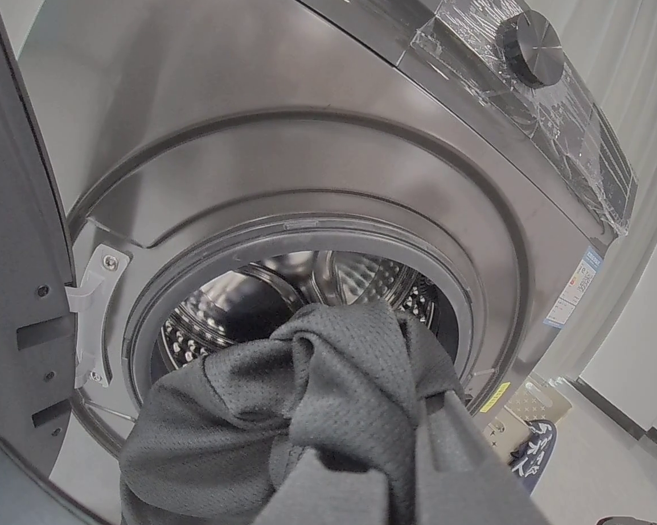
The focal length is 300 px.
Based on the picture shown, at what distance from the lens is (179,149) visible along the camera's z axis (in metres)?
0.156

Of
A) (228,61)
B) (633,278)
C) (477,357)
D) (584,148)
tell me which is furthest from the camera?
(633,278)

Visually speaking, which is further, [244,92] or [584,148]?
[584,148]

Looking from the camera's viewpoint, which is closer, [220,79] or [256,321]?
[220,79]

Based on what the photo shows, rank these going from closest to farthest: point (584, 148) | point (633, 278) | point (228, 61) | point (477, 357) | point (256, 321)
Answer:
1. point (228, 61)
2. point (584, 148)
3. point (477, 357)
4. point (256, 321)
5. point (633, 278)

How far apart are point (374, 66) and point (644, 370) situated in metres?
2.537

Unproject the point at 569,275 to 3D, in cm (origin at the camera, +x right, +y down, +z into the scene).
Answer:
(26.8, 2.7, 26.8)

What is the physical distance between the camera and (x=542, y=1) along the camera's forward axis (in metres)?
0.514

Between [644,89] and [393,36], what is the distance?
1689mm

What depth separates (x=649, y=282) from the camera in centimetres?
134.2

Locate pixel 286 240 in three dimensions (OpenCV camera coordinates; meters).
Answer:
(-0.027, -0.014, 0.189)

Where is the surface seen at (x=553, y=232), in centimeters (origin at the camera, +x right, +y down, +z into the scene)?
(21.4, -2.1, 23.1)

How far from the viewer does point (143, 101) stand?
0.133m

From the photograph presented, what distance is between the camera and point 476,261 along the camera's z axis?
239 mm

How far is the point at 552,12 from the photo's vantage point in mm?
533

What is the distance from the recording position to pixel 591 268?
0.278 metres

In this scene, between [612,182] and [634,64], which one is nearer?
[612,182]

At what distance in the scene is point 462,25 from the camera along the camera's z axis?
12.8cm

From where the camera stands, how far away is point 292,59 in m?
0.135

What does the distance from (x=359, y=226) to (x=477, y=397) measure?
0.932 feet

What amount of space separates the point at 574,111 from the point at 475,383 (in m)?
0.314

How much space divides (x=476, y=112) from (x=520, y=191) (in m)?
0.082

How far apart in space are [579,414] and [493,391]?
2.096 m
